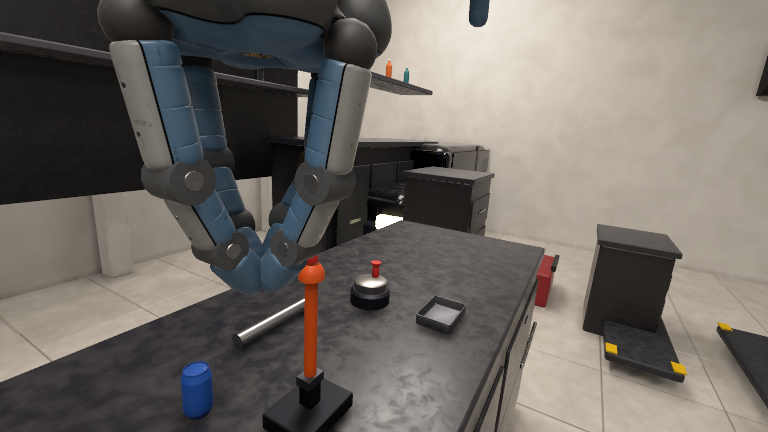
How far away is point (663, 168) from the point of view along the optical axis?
4.20 meters

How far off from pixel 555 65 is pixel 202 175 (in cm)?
532.1

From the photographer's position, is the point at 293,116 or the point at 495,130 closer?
the point at 293,116

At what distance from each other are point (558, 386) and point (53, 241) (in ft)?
12.67

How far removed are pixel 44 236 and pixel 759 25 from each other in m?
6.89

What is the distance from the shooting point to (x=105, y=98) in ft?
6.45

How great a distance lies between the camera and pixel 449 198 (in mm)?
2771

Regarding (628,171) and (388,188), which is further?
(628,171)

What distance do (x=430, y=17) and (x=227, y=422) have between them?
5764 millimetres

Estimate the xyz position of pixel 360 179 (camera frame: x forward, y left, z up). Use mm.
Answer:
(3032, 201, 312)

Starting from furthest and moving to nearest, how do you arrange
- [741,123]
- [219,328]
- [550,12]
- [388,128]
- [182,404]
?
[388,128] → [550,12] → [741,123] → [219,328] → [182,404]

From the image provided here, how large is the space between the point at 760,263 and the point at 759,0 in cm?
274.7

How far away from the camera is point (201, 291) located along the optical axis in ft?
9.76

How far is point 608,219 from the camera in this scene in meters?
4.57

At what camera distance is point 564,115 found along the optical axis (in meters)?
4.61

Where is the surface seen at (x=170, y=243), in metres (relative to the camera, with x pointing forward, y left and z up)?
(3.698, 2.226, -0.287)

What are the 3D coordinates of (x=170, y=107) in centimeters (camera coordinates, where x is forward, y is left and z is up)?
(13.8, 8.3, 4.2)

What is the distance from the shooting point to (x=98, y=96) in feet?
6.36

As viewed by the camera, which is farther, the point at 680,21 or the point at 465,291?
the point at 680,21

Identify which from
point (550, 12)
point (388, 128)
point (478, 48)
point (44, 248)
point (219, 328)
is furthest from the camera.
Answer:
point (388, 128)

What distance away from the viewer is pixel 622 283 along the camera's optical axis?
8.300 feet

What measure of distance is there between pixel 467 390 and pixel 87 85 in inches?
92.49

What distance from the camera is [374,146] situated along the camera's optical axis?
10.324 ft
